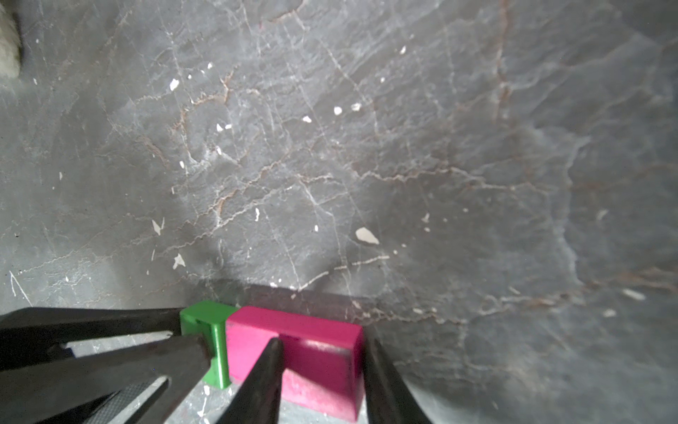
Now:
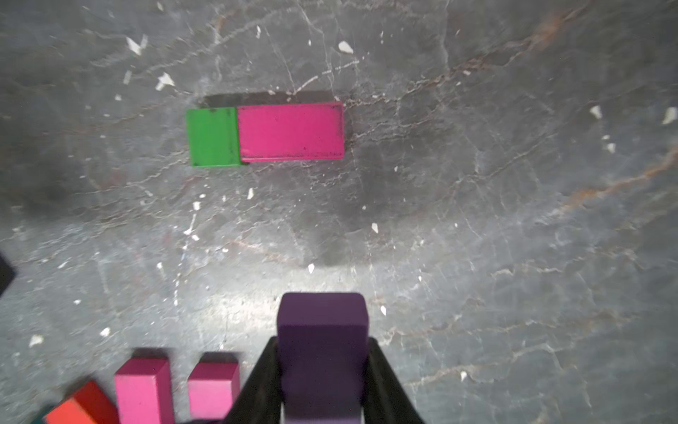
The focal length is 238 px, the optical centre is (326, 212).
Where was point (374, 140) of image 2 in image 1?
[419, 376]
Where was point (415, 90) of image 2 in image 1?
[497, 312]
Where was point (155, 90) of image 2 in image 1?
[171, 269]
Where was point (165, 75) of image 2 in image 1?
[179, 256]
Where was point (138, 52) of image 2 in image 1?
[159, 233]
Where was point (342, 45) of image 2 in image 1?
[362, 232]
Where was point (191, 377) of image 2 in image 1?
out of view
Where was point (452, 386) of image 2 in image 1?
out of view
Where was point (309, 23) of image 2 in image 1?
[314, 204]
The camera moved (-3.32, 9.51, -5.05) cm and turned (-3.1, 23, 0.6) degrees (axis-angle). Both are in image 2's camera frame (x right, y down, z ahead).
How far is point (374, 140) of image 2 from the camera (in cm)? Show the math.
Match in image 1: (419, 376)
Lens distortion: small, but non-square pixels can throw off triangulation
Estimated depth ≈ 15.0 cm
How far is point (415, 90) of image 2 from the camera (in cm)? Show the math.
Match in image 1: (497, 312)
Lens distortion: small, but non-square pixels can throw off triangulation
Estimated depth ≈ 14.6 cm
